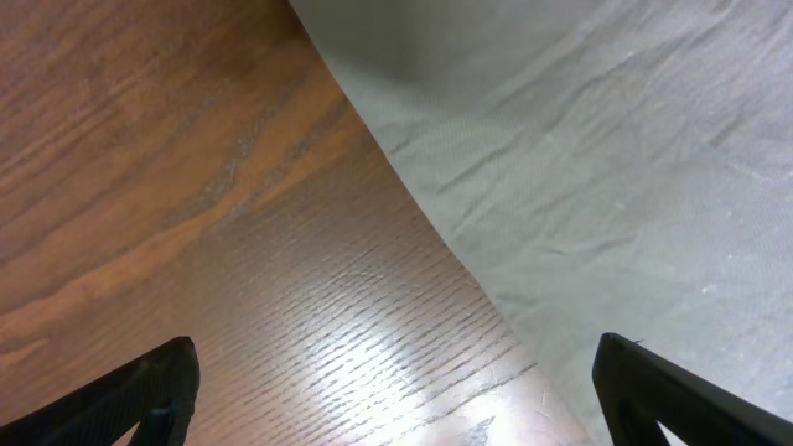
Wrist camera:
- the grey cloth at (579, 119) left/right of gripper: right
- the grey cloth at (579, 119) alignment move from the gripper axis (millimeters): right 88 and up 36
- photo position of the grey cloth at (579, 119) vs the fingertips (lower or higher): higher
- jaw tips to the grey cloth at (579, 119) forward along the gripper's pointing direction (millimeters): 123
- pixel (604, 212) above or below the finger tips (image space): above
